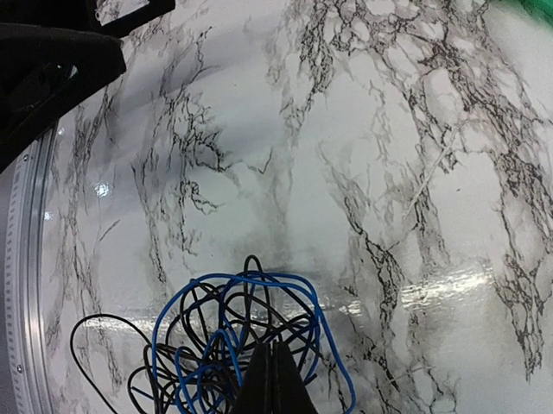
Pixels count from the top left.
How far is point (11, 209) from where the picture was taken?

~30.7 cm

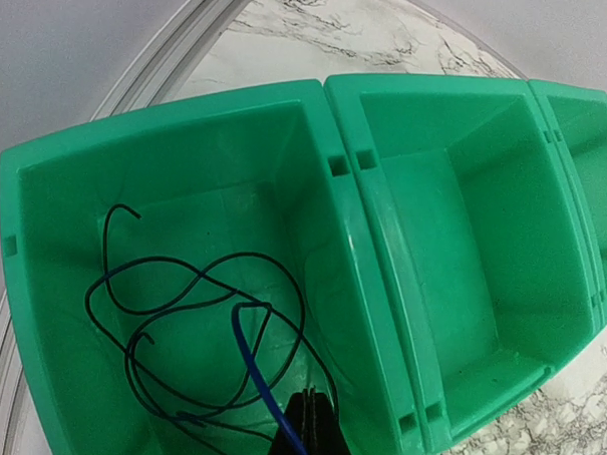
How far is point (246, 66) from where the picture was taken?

~19.8 cm

